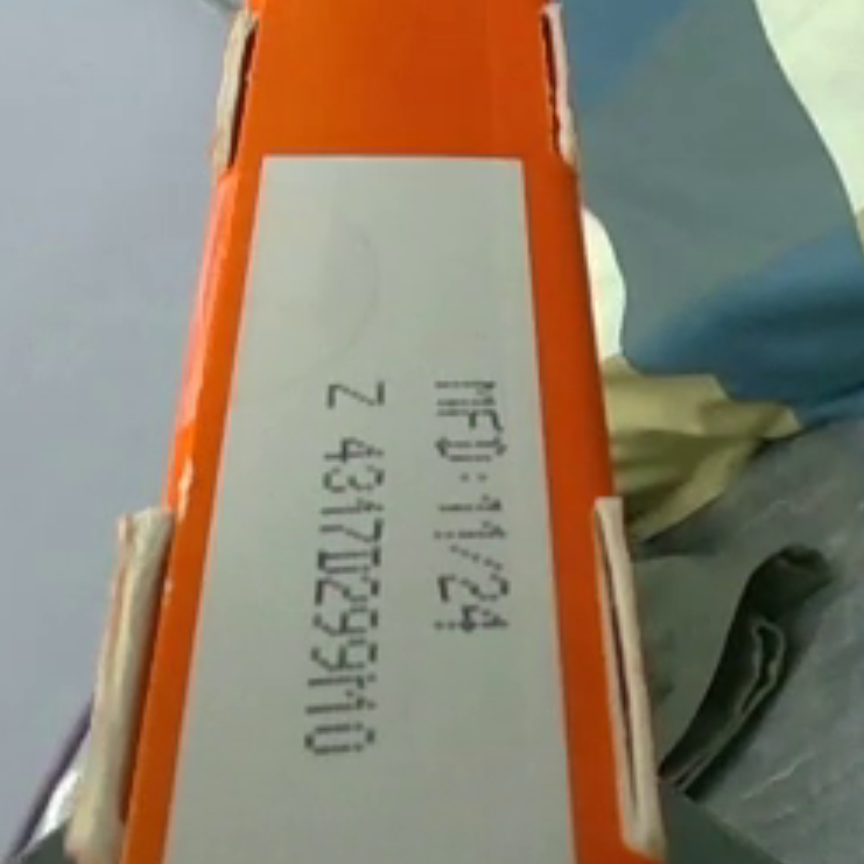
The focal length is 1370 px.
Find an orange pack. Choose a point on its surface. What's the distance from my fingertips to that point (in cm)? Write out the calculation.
Where the fingertips would meet: pixel (402, 663), depth ≈ 14.9 cm
Orange pack: pixel (369, 827), depth ≈ 6.7 cm
Ahead = object depth - fingertip depth = 6.7 - 14.9 = -8.2 cm
Right of the fingertips ≈ -0.1 cm
Down from the fingertips ≈ -0.3 cm
Total distance = √(ahead² + right² + down²) = √((-8.2)² + (-0.1)² + (-0.3)²) = 8.2 cm
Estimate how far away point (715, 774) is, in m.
0.629
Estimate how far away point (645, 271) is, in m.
0.699
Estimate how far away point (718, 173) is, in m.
0.648
